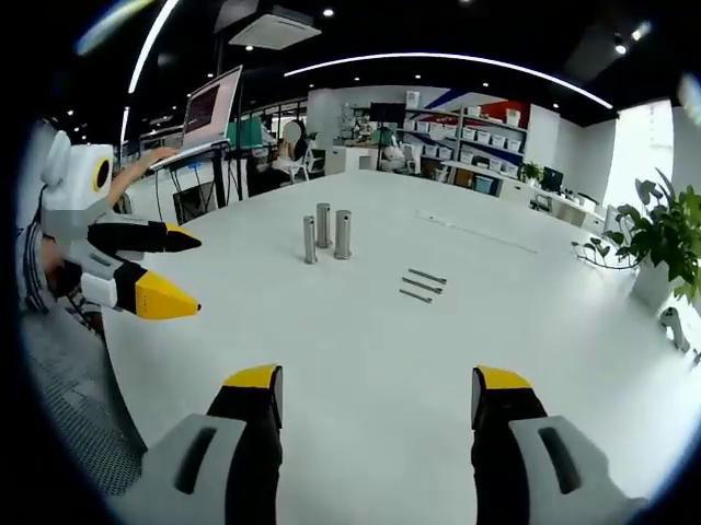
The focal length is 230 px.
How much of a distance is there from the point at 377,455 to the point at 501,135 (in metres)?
5.66

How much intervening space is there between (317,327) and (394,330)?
0.07 metres

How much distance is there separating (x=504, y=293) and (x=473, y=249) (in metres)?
0.13

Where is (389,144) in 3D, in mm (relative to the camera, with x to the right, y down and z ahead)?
(456, -2234, 3774)

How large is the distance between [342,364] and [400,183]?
82.3 cm

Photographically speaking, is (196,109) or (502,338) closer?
(502,338)

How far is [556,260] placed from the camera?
1.275 ft

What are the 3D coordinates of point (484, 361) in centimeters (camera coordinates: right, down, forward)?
(11.0, 8.6, 17.8)

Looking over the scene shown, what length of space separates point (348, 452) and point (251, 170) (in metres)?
2.49

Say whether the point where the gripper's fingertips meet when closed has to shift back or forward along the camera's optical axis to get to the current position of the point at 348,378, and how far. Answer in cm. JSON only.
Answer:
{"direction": "forward", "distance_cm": 3.7}

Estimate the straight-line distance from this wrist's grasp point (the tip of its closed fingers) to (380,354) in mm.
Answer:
62

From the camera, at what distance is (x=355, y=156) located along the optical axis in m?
3.37

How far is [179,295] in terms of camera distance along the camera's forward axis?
0.11m

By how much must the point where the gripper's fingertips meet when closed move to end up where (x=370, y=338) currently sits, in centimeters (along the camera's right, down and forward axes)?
(0.2, 0.2, 7.5)

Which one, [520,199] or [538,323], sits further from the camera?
[520,199]

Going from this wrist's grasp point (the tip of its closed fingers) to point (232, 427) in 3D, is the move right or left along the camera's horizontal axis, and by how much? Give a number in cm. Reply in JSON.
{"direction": "left", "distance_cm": 4.8}

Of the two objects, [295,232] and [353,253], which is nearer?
[353,253]

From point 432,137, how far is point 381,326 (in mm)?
5546

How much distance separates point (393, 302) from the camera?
0.811ft

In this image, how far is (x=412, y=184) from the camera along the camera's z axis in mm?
886

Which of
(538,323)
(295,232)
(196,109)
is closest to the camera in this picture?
(538,323)

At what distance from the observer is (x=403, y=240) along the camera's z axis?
0.39 m

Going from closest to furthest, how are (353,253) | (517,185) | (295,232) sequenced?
(353,253) < (295,232) < (517,185)

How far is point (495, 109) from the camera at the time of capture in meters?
3.80

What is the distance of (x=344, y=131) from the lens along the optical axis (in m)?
4.73

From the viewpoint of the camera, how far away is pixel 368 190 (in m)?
0.70

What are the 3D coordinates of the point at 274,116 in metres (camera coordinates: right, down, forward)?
(-2.206, -3.713, 4.473)
